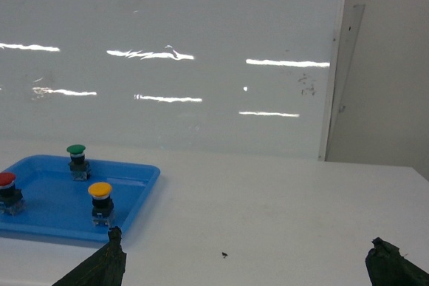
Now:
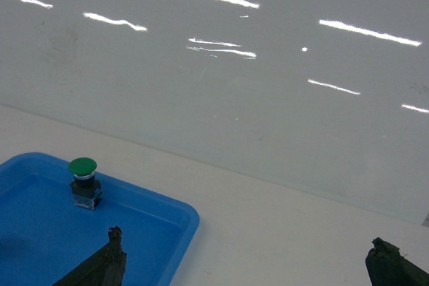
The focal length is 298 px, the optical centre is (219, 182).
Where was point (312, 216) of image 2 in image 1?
[240, 166]
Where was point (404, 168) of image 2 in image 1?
[294, 125]
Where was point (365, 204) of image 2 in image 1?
[277, 156]
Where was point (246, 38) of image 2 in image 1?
[171, 60]
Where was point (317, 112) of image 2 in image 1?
[229, 100]
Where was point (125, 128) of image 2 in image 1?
[97, 139]
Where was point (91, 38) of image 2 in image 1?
[63, 79]
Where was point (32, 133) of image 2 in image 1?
[28, 151]
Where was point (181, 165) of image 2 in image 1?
[143, 153]
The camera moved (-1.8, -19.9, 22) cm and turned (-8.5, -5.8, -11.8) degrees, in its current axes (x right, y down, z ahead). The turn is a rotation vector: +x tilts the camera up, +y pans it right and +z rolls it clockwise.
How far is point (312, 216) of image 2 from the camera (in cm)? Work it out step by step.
In image 1: (240, 166)
Lens distortion: small
Without the rotation = (240, 166) rotated by (8.5, 5.8, 11.8) degrees = (279, 129)
Disparity in y = 129 - 216 = -87 px
Pixels from centre = 129 - 182 = -53 px
Depth = (focal length * move down - pixels from centre * move ahead) / disparity = (298 * (-19.9) - (-53) * 22) / (-87) = (-5930.2 - (-1166)) / (-87) = -4764.2 / (-87) = 54.8 cm
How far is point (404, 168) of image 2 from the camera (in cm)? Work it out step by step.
In image 1: (294, 125)
Lens distortion: small
Without the rotation = (294, 125) rotated by (8.5, 5.8, 11.8) degrees = (346, 96)
Disparity in y = 96 - 168 = -72 px
Pixels from centre = 96 - 182 = -86 px
Depth = (focal length * move down - pixels from centre * move ahead) / disparity = (298 * (-19.9) - (-86) * 22) / (-72) = (-5930.2 - (-1892)) / (-72) = -4038.2 / (-72) = 56.1 cm
